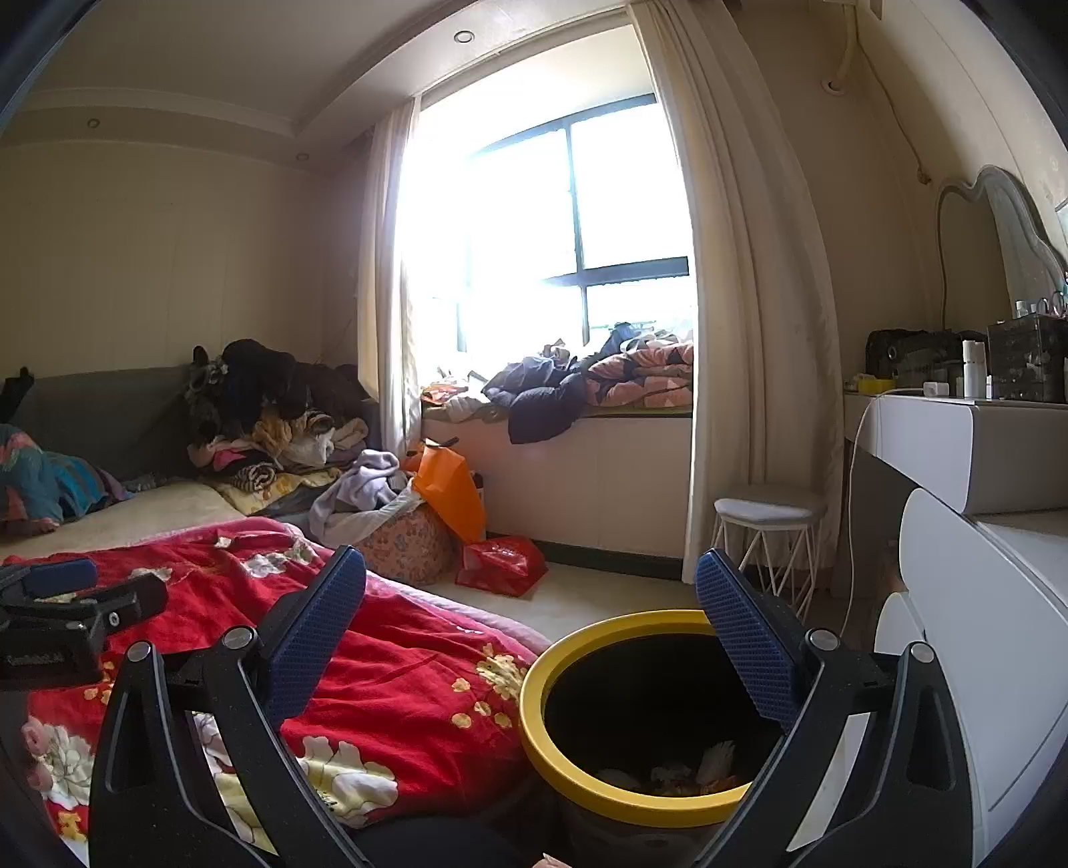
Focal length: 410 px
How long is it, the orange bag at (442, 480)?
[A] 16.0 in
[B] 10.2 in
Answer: A
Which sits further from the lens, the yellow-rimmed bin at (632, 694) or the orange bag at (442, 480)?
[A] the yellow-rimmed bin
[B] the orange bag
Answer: B
